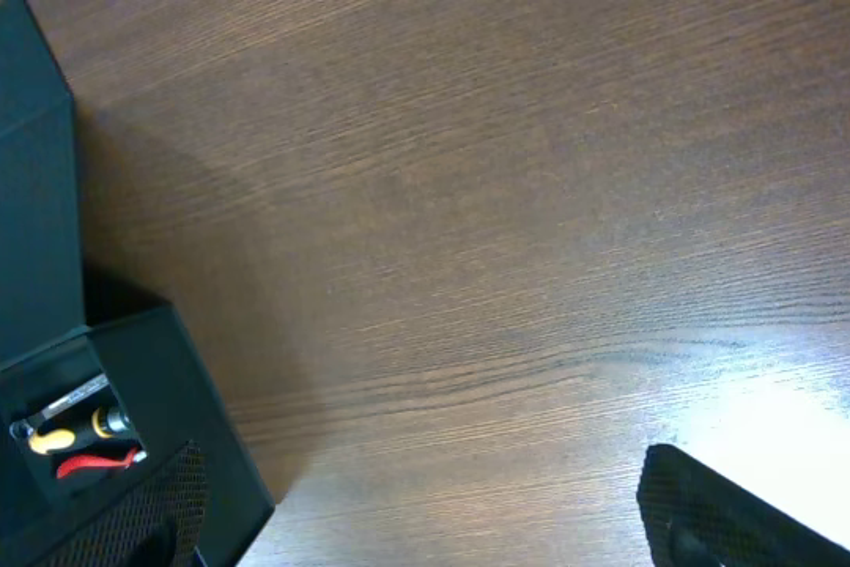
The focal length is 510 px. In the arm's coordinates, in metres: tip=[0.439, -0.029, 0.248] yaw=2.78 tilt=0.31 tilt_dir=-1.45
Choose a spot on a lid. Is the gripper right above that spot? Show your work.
Lid: at (2, 230)
Going straight down, the gripper lands at: (479, 274)
Gap right in the image: about -0.309 m
Gap up in the image: about 0.029 m
Image right, in the arm's axes = (cos(yaw), sin(yaw)) = (cos(2.78), sin(2.78)) = (-0.935, 0.354)
Image up, in the arm's axes = (-sin(yaw), cos(yaw)) = (-0.354, -0.935)
Move = gap right * image right + gap up * image up = -0.309 * (-0.935, 0.354) + 0.029 * (-0.354, -0.935) = (0.279, -0.137) m
New position = tip + move = (0.439, -0.029) + (0.279, -0.137) = (0.718, -0.166) m
Length of the move = sqrt(0.279^2 + (-0.137)^2) = 0.311 m
Lined up (within 0.02 m)? 0.311 >= 0.02, so no
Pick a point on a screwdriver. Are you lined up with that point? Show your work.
Screwdriver: at (74, 435)
Going straight down, the gripper lands at: (479, 274)
Gap right in the image: about -0.315 m
Gap up in the image: about -0.136 m
Image right, in the arm's axes = (cos(yaw), sin(yaw)) = (cos(2.78), sin(2.78)) = (-0.935, 0.354)
Image up, in the arm's axes = (-sin(yaw), cos(yaw)) = (-0.354, -0.935)
Move = gap right * image right + gap up * image up = -0.315 * (-0.935, 0.354) + (-0.136) * (-0.354, -0.935) = (0.343, 0.016) m
New position = tip + move = (0.439, -0.029) + (0.343, 0.016) = (0.782, -0.013) m
Length of the move = sqrt(0.343^2 + 0.016^2) = 0.343 m
Lined up (within 0.02 m)? 0.343 >= 0.02, so no
